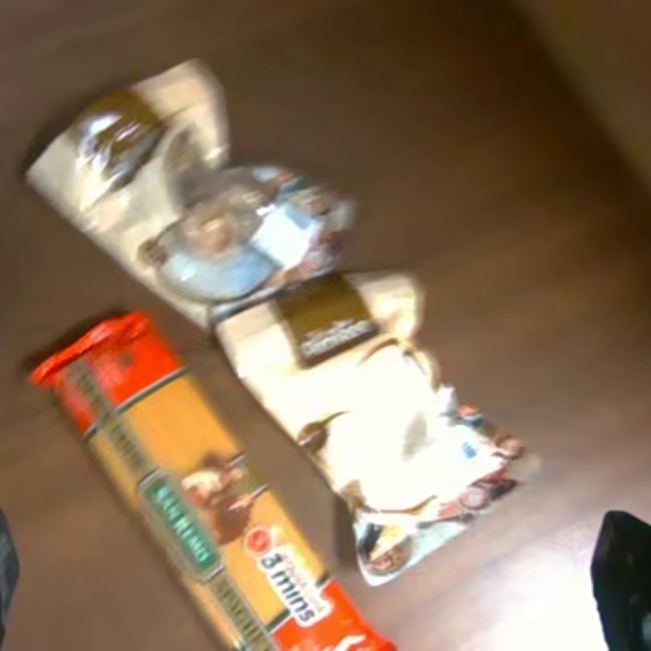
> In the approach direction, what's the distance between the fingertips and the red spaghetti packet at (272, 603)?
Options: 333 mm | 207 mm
207 mm
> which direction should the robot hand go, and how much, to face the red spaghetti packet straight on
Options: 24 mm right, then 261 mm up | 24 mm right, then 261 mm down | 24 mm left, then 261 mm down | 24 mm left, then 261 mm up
24 mm left, then 261 mm down
